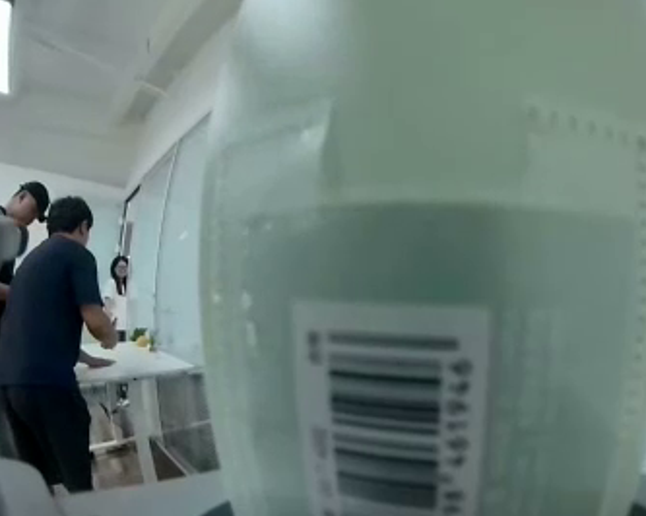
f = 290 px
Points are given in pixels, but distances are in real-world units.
est. distance pixel (x=323, y=359) to pixel (x=456, y=402): 0.031 meters
sensor-to-pixel (x=456, y=402) distance: 0.051 meters
closer to viewer pixel (x=435, y=400) vs pixel (x=235, y=392): pixel (x=435, y=400)
more distant: pixel (x=167, y=253) or pixel (x=412, y=406): pixel (x=167, y=253)
camera range to pixel (x=255, y=278): 0.073 meters
point-to-point distance pixel (x=412, y=406)–pixel (x=167, y=253): 2.159 meters
dist pixel (x=235, y=392) to pixel (x=255, y=278): 0.030 meters
pixel (x=323, y=359) depth estimate: 0.064 meters
